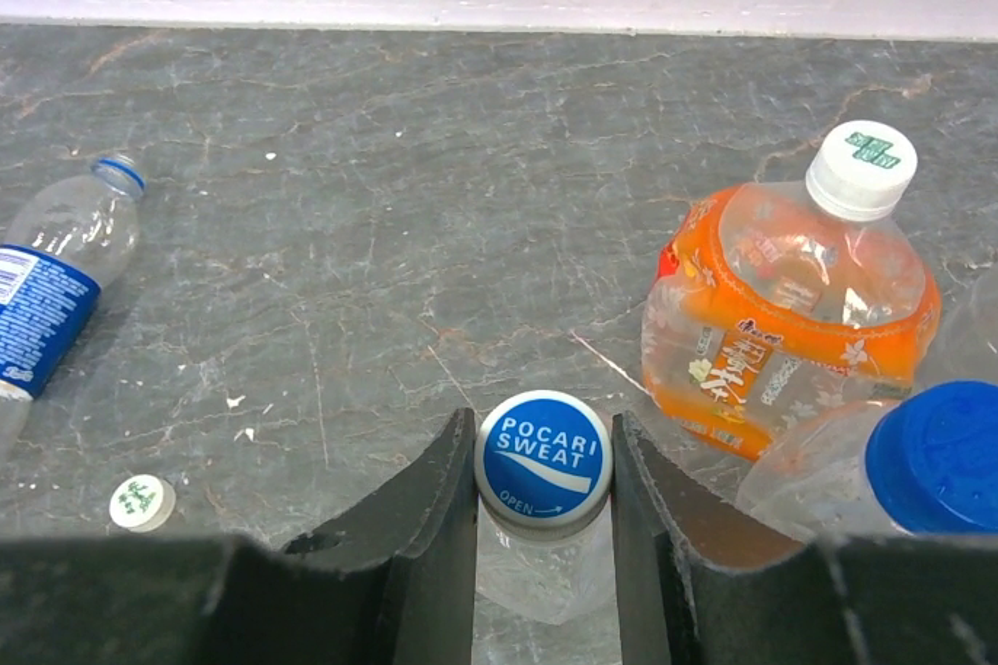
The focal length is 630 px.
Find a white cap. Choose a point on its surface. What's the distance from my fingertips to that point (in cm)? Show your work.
Where the fingertips would meet: at (548, 422), depth ≈ 15.0 cm
White cap: at (860, 173), depth ≈ 19.5 cm
Forward = object depth - fingertip depth = 19.5 - 15.0 = 4.5 cm
Right of the fingertips ≈ 9.7 cm
Down from the fingertips ≈ -7.2 cm
Straight-line distance = √(forward² + right² + down²) = √(4.5² + 9.7² + (-7.2)²) = 12.9 cm
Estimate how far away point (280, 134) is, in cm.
48.4
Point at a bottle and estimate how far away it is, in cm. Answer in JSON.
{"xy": [12, 326], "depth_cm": 35.1}
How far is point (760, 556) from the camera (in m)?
0.07
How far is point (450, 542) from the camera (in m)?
0.10
